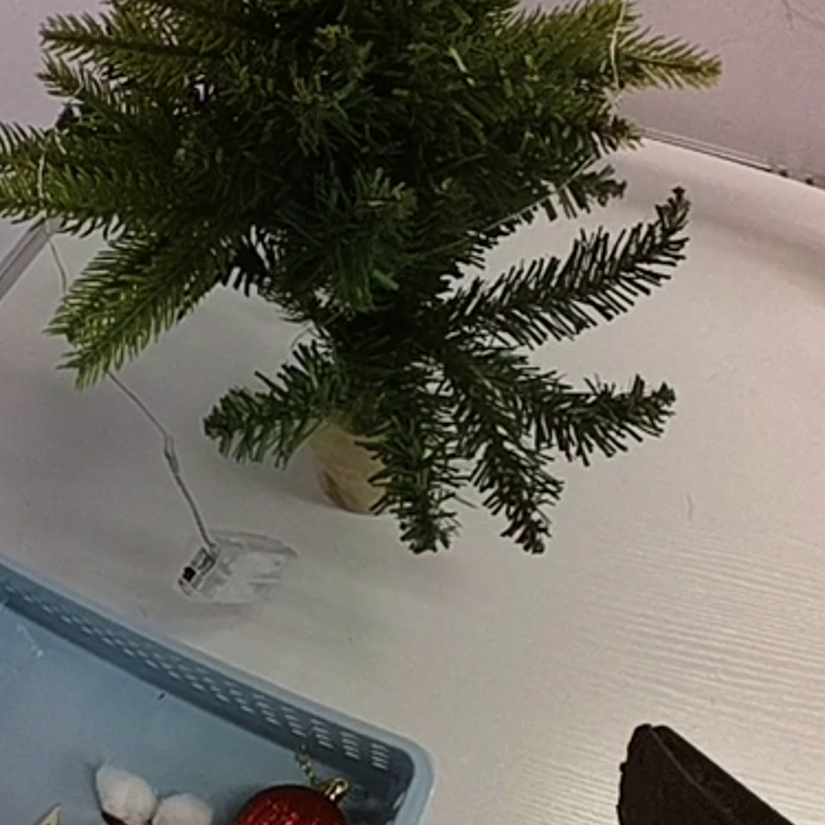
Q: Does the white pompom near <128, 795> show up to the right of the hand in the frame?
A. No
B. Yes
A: A
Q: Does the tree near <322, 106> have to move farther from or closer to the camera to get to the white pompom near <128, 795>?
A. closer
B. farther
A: B
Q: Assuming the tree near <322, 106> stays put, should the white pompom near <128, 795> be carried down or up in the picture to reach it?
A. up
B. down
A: A
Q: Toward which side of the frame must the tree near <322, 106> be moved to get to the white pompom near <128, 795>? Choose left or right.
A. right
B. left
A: B
